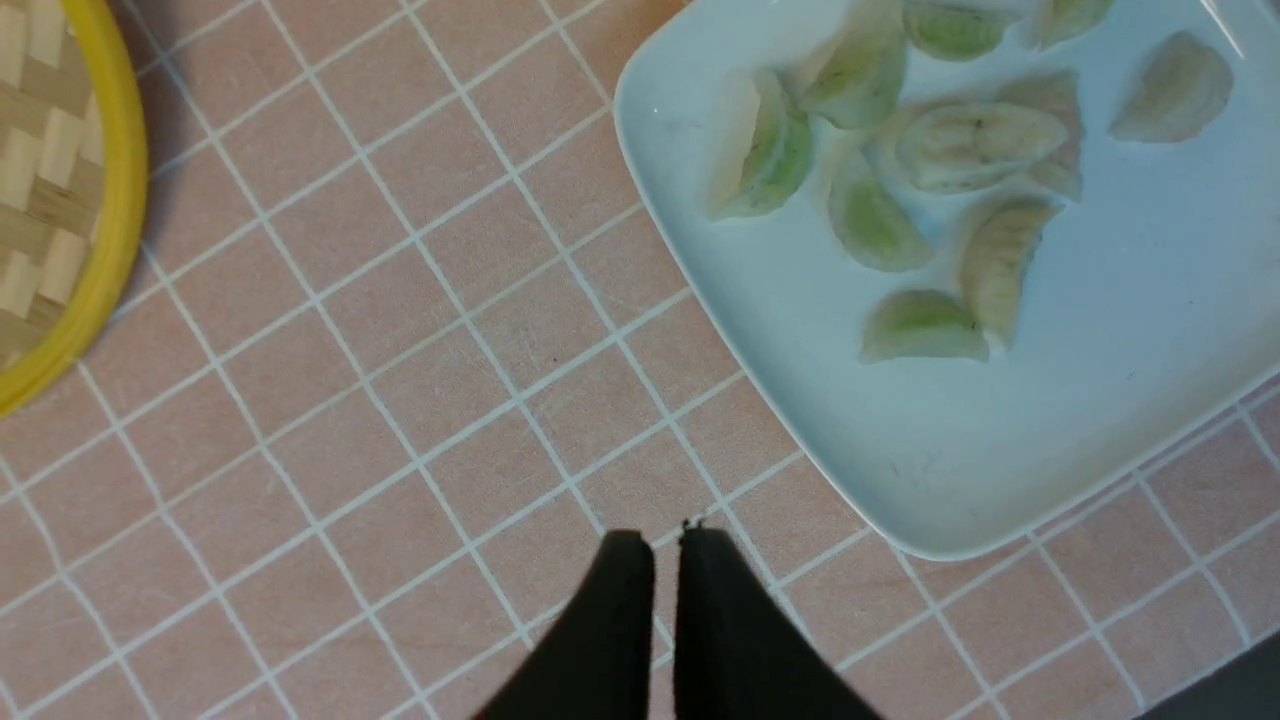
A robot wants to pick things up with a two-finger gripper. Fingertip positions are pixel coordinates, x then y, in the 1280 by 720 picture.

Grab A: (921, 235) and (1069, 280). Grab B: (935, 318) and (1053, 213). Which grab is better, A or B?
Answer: A

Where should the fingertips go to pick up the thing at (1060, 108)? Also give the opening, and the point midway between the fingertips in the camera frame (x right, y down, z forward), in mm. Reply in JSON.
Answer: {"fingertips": [[943, 250], [1057, 256]], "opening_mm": 43, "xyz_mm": [135, -45, 344]}

